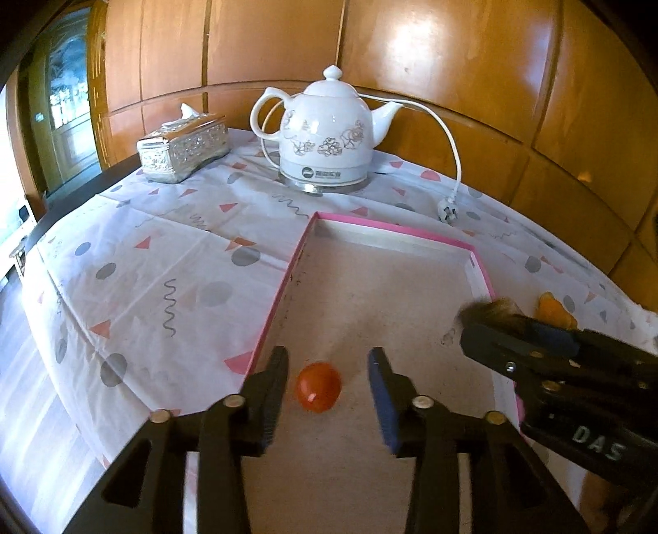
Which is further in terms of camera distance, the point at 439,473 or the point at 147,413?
the point at 147,413

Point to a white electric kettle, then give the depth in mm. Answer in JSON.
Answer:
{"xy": [325, 135], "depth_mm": 297}

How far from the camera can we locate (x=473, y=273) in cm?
23.9

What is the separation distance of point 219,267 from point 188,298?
0.152ft

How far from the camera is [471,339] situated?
11.5 cm

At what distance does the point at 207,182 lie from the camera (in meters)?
0.371

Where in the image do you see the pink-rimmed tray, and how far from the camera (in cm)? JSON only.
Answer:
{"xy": [395, 229], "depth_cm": 26.1}

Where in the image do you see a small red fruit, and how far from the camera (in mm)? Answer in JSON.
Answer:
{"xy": [319, 385], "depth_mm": 125}

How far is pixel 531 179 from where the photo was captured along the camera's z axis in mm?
336

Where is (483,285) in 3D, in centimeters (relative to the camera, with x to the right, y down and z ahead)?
(15.5, 0.0, 21.6)

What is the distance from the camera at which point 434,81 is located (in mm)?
307

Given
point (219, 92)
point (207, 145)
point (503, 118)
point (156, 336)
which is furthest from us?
point (219, 92)

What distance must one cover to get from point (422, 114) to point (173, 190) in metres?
0.463

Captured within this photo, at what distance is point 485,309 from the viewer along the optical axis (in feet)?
0.395

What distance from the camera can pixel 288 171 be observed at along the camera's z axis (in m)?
0.357

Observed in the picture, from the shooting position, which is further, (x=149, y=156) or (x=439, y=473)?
(x=149, y=156)

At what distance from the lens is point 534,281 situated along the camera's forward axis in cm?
27.7

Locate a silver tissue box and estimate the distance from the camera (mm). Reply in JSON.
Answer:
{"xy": [182, 145], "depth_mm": 344}

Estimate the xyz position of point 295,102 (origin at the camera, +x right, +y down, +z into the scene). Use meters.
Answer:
(-0.044, -0.263, 0.292)

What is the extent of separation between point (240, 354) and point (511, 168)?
527 millimetres

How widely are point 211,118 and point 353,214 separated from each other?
1.191ft
